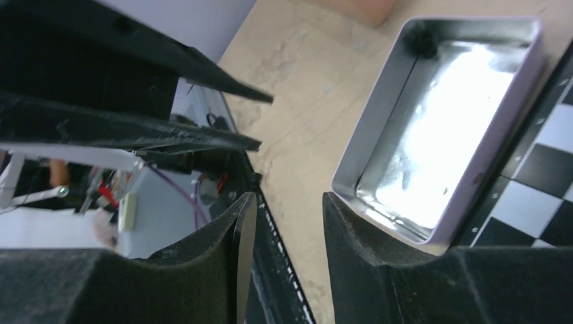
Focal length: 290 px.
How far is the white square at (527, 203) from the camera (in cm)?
21.1
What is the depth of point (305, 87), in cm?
44.4
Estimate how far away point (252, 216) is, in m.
0.131
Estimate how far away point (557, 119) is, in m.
0.214
